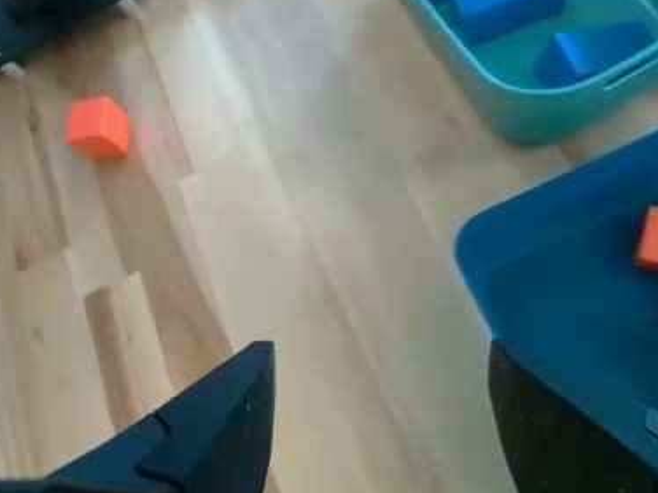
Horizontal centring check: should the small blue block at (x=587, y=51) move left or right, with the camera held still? left
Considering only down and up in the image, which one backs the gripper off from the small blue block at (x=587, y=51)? down
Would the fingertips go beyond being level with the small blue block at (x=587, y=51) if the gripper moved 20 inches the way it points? Yep
